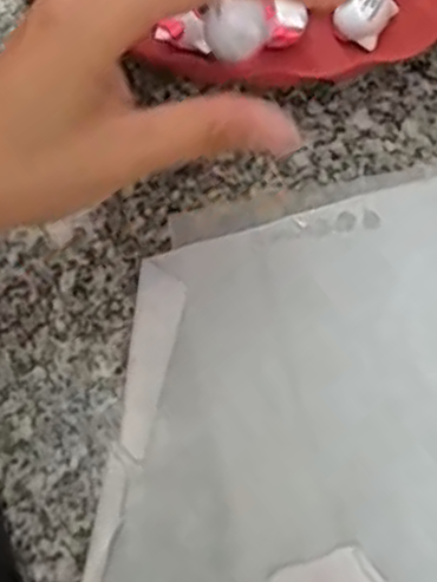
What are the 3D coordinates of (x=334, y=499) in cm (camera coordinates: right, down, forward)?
(3.9, 7.0, 30.4)

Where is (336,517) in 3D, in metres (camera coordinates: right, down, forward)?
(0.039, 0.075, 0.302)

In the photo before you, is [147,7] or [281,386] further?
[281,386]

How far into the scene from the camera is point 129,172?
0.770 ft

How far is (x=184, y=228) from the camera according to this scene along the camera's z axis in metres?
0.334

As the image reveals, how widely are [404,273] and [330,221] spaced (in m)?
0.034

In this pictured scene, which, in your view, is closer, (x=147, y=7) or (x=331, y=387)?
(x=147, y=7)

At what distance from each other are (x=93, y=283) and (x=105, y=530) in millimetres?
89

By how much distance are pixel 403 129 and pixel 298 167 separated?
4.7cm

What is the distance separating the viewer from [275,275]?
0.322 metres

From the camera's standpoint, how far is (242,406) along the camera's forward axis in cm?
31.3

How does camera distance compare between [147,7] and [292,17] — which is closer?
[147,7]

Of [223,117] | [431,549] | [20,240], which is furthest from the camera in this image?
[20,240]

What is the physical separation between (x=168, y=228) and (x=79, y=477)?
0.323 feet

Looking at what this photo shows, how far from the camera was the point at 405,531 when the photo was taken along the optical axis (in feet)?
0.989

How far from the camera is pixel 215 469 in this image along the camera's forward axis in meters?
0.308

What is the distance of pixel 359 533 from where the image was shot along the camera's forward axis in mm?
300

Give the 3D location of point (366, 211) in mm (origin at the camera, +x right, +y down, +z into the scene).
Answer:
(57, -31, 329)

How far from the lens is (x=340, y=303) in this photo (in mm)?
323

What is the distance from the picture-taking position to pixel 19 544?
303 mm

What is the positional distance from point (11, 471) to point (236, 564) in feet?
0.277

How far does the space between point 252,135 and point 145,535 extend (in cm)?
14.7

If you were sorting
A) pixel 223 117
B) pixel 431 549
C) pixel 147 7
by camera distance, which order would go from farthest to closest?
pixel 431 549 > pixel 223 117 > pixel 147 7
